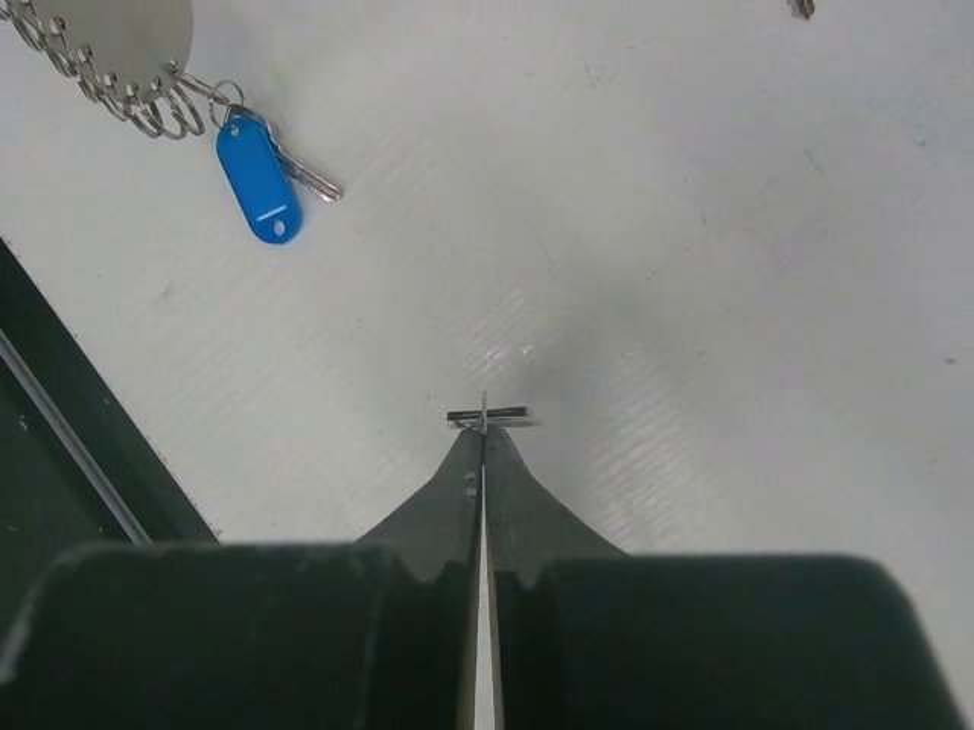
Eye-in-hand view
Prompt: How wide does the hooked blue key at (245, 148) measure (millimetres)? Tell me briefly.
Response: 20mm

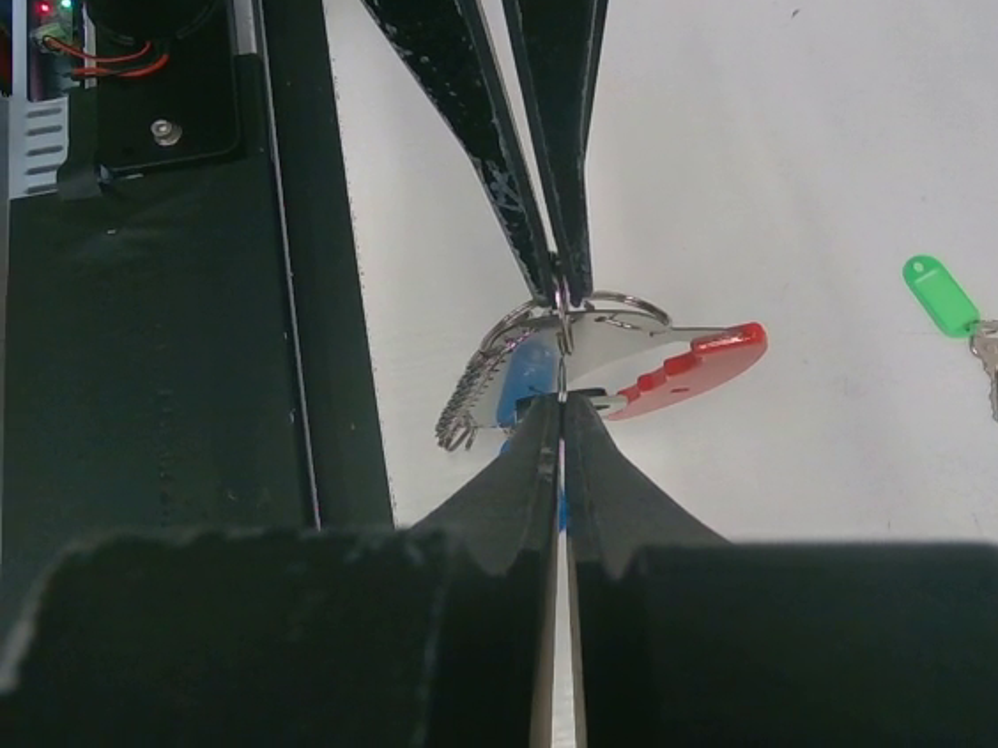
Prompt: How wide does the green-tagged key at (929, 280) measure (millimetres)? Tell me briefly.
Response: 23mm

